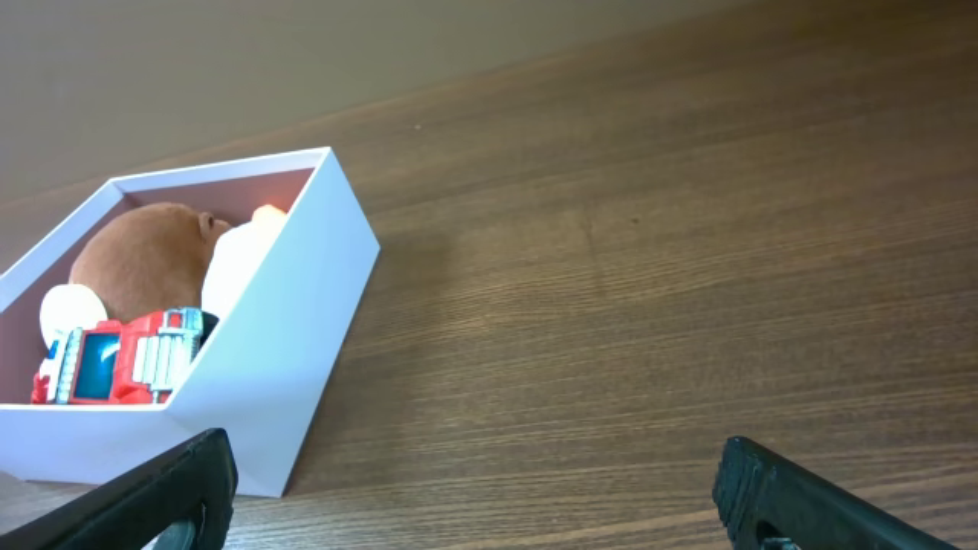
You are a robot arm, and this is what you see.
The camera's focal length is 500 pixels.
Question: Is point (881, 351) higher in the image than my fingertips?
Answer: yes

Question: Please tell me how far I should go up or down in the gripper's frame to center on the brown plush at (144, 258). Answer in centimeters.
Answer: down by 4.8 centimeters

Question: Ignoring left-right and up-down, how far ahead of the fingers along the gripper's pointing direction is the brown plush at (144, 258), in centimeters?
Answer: 21.0 centimeters

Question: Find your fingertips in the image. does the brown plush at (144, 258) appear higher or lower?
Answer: higher

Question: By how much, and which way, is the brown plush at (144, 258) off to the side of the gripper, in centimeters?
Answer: left by 21.4 centimeters

